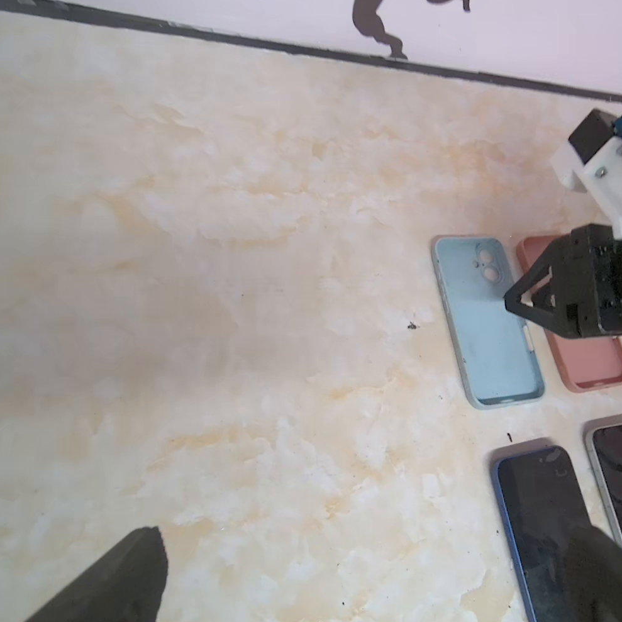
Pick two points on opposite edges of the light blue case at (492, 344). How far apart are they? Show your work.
Actual size ≈ 15.2 cm
Opposite edges: (464, 236), (509, 405)
Size in the image = √((509 − 464)² + (405 − 236)²) = 175 px
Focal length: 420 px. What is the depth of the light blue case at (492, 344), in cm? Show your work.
Depth = focal length × actual size ÷ size in the image = 420 × 15.2 ÷ 175 = 36.5 cm
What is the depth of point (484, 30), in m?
0.512
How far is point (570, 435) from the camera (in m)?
0.363
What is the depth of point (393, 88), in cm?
46.4
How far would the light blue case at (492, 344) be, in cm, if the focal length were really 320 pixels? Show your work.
Depth = focal length × actual size ÷ size in the image = 320 × 15.2 ÷ 175 = 27.8 cm
